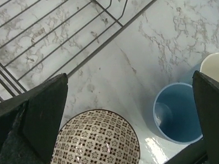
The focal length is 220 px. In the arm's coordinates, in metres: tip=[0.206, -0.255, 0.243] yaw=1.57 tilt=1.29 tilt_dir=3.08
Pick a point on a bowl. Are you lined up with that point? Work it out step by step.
Bowl: pixel (95, 147)
Where the gripper would land if lowered straight down: (105, 111)
Offset right in the image ~ -0.007 m
Offset up in the image ~ -0.047 m
Image right, in the arm's axes = (cos(yaw), sin(yaw)) = (cos(1.57), sin(1.57)) = (0.001, 1.000)
Image up, in the arm's axes = (-sin(yaw), cos(yaw)) = (-1.000, 0.001)
Move = offset right * image right + offset up * image up = -0.007 * (0.001, 1.000) + (-0.047) * (-1.000, 0.001) = (0.047, -0.007) m
Goal = tip + move = (0.206, -0.255) + (0.047, -0.007) = (0.253, -0.262) m
Length of the move = sqrt(0.047**2 + (-0.007)**2) = 0.048 m
Lined up (within 0.02 m)? 0.048 >= 0.02, so no
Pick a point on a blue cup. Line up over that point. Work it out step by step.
Blue cup: pixel (176, 114)
Where the gripper would land if lowered straight down: (105, 111)
Offset right in the image ~ 0.121 m
Offset up in the image ~ 0.003 m
Image right, in the arm's axes = (cos(yaw), sin(yaw)) = (cos(1.57), sin(1.57)) = (0.001, 1.000)
Image up, in the arm's axes = (-sin(yaw), cos(yaw)) = (-1.000, 0.001)
Move = offset right * image right + offset up * image up = 0.121 * (0.001, 1.000) + 0.003 * (-1.000, 0.001) = (-0.003, 0.121) m
Goal = tip + move = (0.206, -0.255) + (-0.003, 0.121) = (0.203, -0.134) m
Length of the move = sqrt((-0.003)**2 + 0.121**2) = 0.121 m
Already lined up (within 0.02 m)? 0.121 >= 0.02, so no
